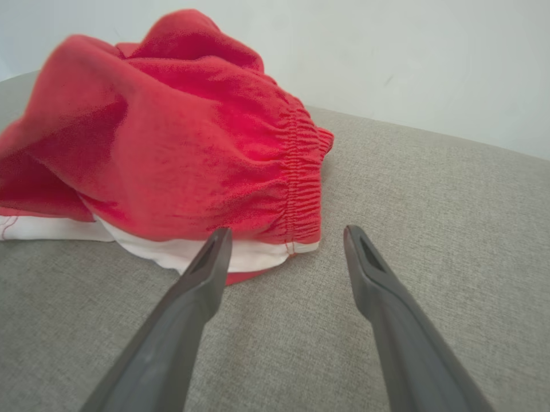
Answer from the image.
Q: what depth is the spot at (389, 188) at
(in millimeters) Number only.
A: 219
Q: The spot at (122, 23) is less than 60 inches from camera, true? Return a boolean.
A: true
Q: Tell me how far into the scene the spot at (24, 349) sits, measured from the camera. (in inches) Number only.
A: 5.6
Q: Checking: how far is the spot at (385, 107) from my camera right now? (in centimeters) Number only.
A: 47.4
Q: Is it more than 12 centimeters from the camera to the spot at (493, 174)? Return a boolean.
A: true
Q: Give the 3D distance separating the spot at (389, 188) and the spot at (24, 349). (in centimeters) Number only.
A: 24.6
